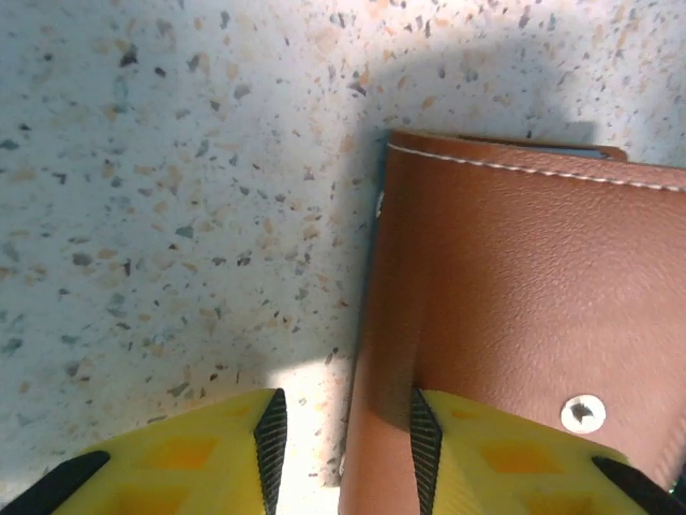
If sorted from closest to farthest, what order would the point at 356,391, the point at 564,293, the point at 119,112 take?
the point at 119,112, the point at 564,293, the point at 356,391

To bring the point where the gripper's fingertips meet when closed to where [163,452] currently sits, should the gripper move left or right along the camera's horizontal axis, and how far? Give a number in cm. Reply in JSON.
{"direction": "left", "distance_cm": 3.0}

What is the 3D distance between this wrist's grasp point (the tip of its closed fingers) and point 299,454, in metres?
0.028

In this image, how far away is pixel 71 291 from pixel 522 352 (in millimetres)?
85

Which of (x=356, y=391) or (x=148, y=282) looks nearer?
(x=148, y=282)

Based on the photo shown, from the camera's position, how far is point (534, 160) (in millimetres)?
76

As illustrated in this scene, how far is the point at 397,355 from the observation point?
0.303 ft

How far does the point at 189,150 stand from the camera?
6.9 centimetres

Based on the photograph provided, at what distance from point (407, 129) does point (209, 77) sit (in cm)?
4.2

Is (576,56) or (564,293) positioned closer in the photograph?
(564,293)

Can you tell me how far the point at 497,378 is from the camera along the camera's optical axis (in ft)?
0.290

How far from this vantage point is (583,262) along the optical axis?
0.080m

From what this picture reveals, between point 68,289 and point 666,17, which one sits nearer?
point 68,289

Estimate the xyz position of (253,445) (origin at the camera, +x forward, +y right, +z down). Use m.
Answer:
(0.066, -0.014, 0.030)

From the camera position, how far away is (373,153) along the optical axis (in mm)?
87

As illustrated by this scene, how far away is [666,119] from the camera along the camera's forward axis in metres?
0.140

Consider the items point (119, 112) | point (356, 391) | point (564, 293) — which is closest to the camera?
point (119, 112)

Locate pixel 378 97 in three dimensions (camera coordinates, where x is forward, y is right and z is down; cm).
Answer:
(8.3, 0.7, -3.2)

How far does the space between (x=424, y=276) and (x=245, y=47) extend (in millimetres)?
53

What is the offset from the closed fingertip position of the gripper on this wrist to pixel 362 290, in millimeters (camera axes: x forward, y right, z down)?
(7, 3, -26)

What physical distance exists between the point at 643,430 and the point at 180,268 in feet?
0.335

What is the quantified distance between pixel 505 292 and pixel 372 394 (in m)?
0.039

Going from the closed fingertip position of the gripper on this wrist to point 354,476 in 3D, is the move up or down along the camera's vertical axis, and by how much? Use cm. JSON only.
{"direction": "down", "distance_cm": 2.3}

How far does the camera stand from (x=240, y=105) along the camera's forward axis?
2.77 inches

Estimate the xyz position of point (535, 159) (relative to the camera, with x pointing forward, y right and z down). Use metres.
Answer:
(0.076, 0.035, -0.018)

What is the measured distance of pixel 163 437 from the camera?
68 mm

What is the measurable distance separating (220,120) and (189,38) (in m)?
0.013
